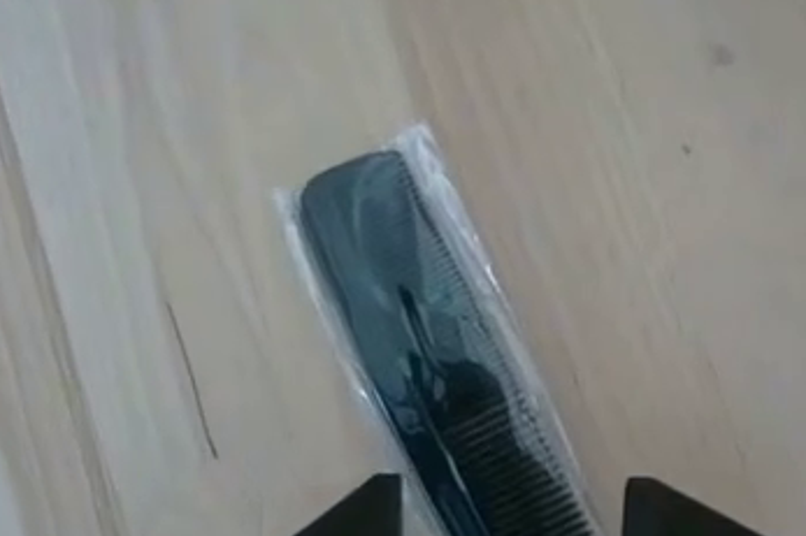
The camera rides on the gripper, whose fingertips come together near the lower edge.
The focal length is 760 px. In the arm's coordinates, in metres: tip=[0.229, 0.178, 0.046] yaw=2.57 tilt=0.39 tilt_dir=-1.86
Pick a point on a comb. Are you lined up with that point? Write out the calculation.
Comb: pixel (456, 404)
Where the gripper would land: (527, 468)
Gap right in the image ≈ -0.016 m
Gap up in the image ≈ 0.014 m
Image right, in the arm's axes = (cos(yaw), sin(yaw)) = (cos(2.57), sin(2.57)) = (-0.841, 0.541)
Image up, in the arm's axes = (-sin(yaw), cos(yaw)) = (-0.541, -0.841)
Move = gap right · image right + gap up · image up = -0.016 · (-0.841, 0.541) + 0.014 · (-0.541, -0.841) = (0.006, -0.020) m
Goal = tip + move = (0.229, 0.178) + (0.006, -0.020) = (0.235, 0.158) m
Distance to move = √(0.006² + (-0.020)²) = 0.021 m
Lined up (within 0.02 m)? 0.021 ≥ 0.02, so no
